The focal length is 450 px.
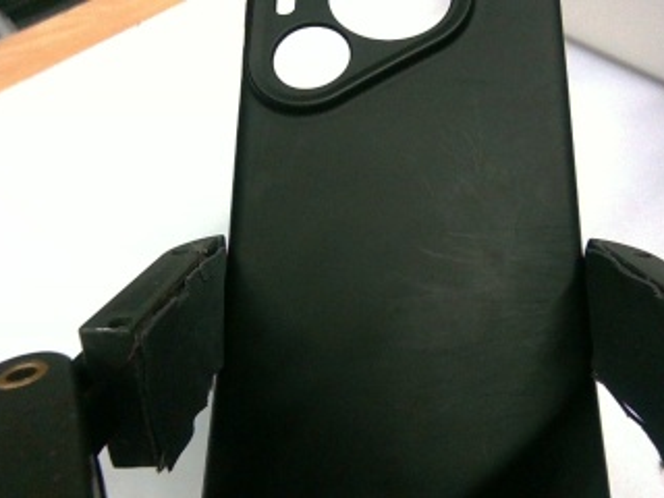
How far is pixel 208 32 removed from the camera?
1.031ft

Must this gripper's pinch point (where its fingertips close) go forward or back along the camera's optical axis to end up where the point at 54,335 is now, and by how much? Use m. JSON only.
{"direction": "forward", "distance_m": 0.091}

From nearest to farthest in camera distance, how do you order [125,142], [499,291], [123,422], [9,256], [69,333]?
[123,422], [499,291], [69,333], [9,256], [125,142]

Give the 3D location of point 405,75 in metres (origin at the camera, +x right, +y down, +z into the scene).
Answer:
(0.018, -0.043, 0.111)

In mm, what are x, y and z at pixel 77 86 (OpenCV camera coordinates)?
(-160, -103, 294)

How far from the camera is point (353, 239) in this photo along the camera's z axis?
99 millimetres

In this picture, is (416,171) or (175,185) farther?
(175,185)

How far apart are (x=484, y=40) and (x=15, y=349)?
21.9 cm

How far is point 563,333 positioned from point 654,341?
19mm

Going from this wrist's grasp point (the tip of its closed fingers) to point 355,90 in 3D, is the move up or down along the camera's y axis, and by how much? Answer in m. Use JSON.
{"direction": "up", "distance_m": 0.047}

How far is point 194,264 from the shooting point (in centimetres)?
8.7

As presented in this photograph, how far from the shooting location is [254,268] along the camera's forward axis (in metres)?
0.101

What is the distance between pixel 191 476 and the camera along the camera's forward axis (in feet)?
0.554

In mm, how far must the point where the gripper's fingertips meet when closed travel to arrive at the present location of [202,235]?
139

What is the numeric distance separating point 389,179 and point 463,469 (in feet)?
0.204

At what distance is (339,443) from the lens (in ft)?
0.295

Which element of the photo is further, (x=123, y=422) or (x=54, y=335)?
(x=54, y=335)

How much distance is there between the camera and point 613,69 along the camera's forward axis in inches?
10.40

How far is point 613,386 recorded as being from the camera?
8.3 centimetres

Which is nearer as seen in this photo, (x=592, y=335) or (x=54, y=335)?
(x=592, y=335)

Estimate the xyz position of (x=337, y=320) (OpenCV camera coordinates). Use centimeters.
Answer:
(0.1, 1.5, 9.6)

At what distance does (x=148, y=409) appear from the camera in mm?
69

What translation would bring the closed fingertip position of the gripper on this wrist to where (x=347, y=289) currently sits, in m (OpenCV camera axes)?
(-0.014, 0.001, -0.016)

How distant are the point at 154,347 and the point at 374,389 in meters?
0.044

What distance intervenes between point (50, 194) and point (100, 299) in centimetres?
7.7

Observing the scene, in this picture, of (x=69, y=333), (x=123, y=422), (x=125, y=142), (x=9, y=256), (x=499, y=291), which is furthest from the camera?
(x=125, y=142)
